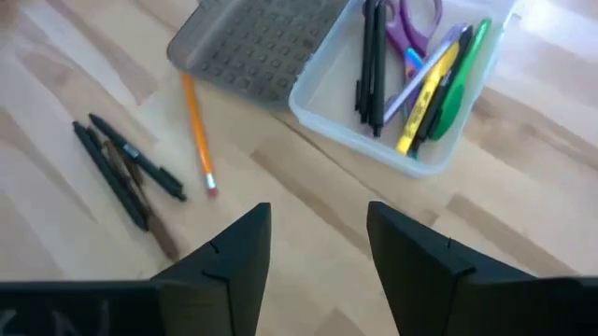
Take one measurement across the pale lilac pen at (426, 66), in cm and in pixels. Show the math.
True span ≈ 11.2 cm
Edge pixels: (383, 118), (463, 23)
Span in the image = √((463 - 383)² + (118 - 23)²) = 124 px
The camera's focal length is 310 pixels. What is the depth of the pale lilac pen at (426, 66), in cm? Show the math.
Distance = focal length · true span / span in the image = 310 · 11.2 / 124 = 28.0 cm
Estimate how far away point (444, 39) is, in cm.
26.4
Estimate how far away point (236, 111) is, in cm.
29.4
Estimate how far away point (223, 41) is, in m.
0.32
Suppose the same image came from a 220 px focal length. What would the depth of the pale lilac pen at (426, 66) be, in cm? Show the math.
Distance = focal length · true span / span in the image = 220 · 11.2 / 124 = 19.9 cm
